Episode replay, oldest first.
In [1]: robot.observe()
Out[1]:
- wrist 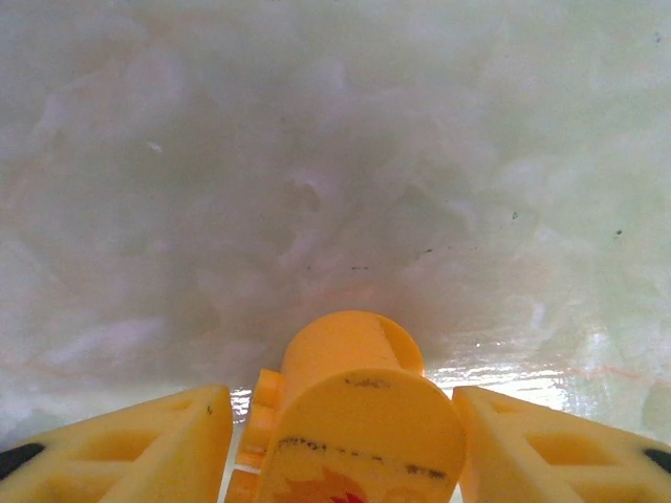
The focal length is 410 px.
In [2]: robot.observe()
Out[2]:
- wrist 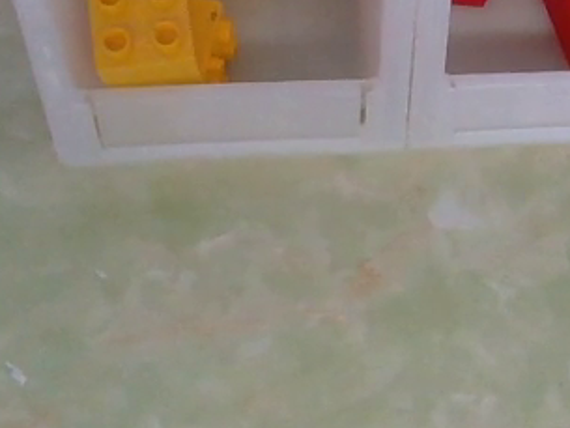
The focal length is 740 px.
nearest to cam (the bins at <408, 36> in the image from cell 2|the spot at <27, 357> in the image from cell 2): The bins at <408, 36> in the image from cell 2
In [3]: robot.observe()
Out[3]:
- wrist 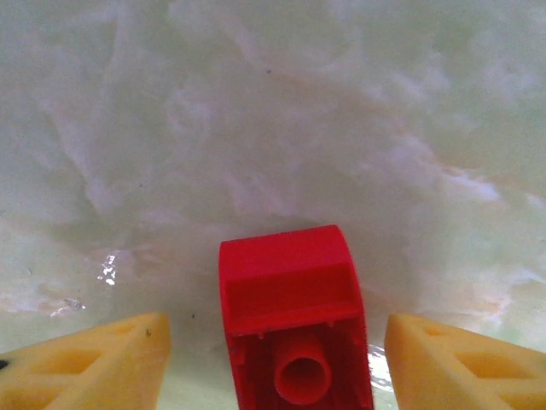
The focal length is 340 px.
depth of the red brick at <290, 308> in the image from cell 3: 0.077 metres
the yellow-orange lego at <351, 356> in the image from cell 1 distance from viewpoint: 0.078 metres
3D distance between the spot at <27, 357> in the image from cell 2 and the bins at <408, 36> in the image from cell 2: 0.177 metres
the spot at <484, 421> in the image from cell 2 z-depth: 0.270 metres
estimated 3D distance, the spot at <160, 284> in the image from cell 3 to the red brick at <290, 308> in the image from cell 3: 0.040 metres
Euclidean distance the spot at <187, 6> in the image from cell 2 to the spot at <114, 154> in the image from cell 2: 0.056 metres
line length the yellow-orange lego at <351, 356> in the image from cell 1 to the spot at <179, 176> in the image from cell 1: 0.057 metres
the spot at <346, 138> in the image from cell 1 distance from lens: 0.097 metres
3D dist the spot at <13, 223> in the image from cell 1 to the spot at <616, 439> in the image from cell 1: 0.130 metres
